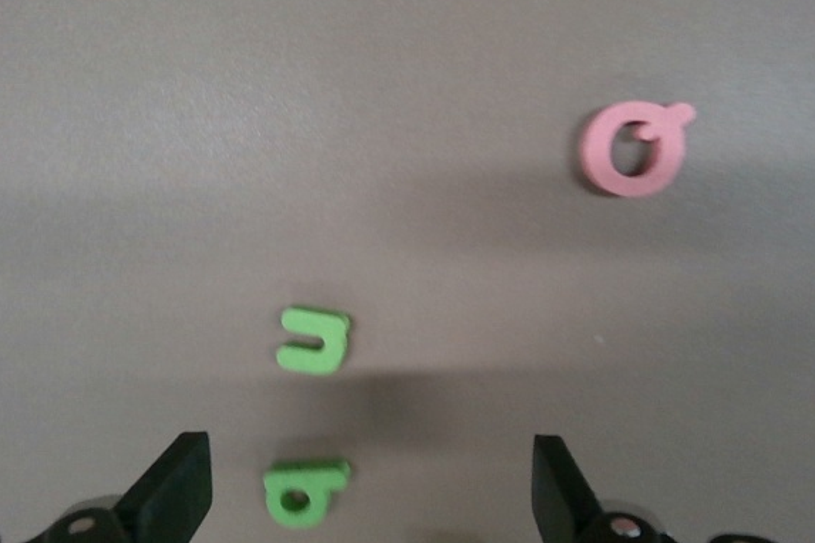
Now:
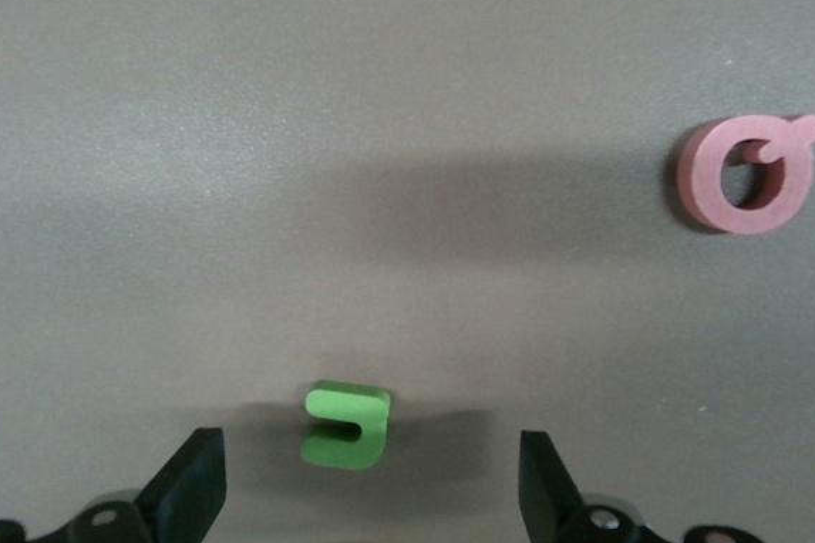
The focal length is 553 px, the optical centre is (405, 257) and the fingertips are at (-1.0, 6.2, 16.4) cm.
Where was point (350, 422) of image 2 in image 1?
[316, 336]
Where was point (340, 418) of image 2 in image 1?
[308, 333]
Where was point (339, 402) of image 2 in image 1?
[307, 320]
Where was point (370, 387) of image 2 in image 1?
[333, 310]
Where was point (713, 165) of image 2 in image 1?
[605, 142]
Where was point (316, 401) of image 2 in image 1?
[289, 318]
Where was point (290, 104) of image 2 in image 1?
[277, 85]
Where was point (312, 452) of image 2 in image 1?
[284, 358]
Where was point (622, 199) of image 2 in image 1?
[536, 169]
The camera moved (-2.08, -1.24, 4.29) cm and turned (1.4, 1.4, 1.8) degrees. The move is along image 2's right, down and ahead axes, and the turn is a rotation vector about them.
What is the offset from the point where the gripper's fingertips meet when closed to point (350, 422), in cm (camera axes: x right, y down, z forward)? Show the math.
Same point in image 1: (316, 336)
Lens distortion: small
Corrected for the turn = (316, 336) rotated by (-1.4, -1.4, -1.8) degrees = (304, 353)
Disparity in y = 353 - 422 = -69 px
Pixels from centre = 353 - 257 = 96 px
Depth = (focal length * move down - pixels from centre * move ahead) / disparity = (553 * (-1.24) - 96 * 4.29) / (-69) = (-685.72 - 411.84) / (-69) = -1097.56 / (-69) = 15.9 cm
Right of the camera = (x - centre x) * depth / focal length = (350 - 405) * 15.9 / 553 = -1.6 cm
Down from the camera = (y - centre y) * depth / focal length = (422 - 257) * 15.9 / 553 = 4.7 cm
Offset = (right, down, depth) - fingertips = (-1.6, 4.7, 15.9) - (-1.0, 6.2, 16.4) = (-0.6, -1.5, -0.5) cm
Would the fingertips close on that exact spot? maybe
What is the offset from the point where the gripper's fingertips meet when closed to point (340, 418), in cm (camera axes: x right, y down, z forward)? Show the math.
Same point in image 1: (308, 333)
Lens distortion: small
Corrected for the turn = (308, 333) rotated by (-1.4, -1.4, -1.8) degrees = (296, 350)
Disparity in y = 350 - 418 = -68 px
Pixels from centre = 350 - 257 = 93 px
Depth = (focal length * move down - pixels from centre * move ahead) / disparity = (553 * (-1.24) - 93 * 4.29) / (-68) = (-685.72 - 398.97) / (-68) = -1084.69 / (-68) = 16.0 cm
Right of the camera = (x - centre x) * depth / focal length = (340 - 405) * 16.0 / 553 = -1.9 cm
Down from the camera = (y - centre y) * depth / focal length = (418 - 257) * 16.0 / 553 = 4.7 cm
Offset = (right, down, depth) - fingertips = (-1.9, 4.7, 16.0) - (-1.0, 6.2, 16.4) = (-0.9, -1.5, -0.4) cm
Would the fingertips close on that exact spot? maybe
